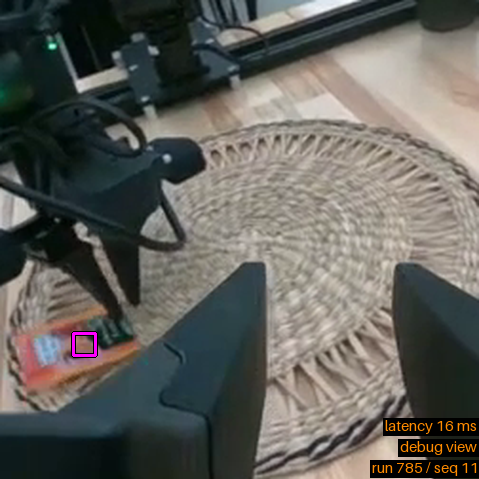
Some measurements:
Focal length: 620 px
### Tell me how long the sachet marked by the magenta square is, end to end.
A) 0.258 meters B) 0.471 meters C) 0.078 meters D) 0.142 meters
C) 0.078 meters

